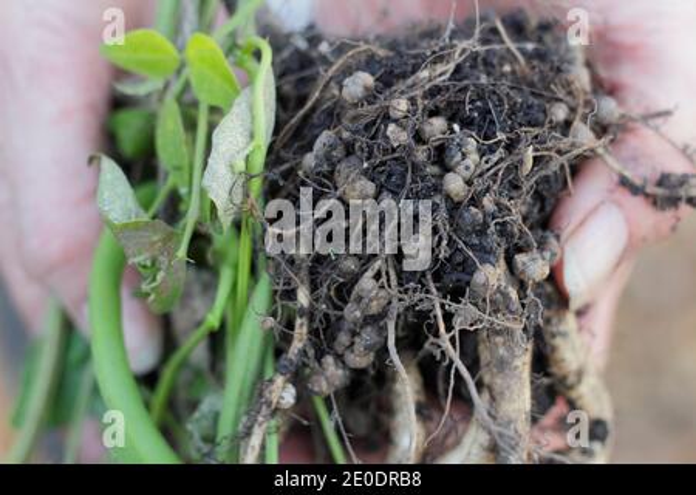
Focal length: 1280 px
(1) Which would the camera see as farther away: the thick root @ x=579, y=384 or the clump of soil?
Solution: The thick root
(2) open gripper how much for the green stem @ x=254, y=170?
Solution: 0.4 centimetres
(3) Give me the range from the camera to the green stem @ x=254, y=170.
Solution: 31.2 centimetres
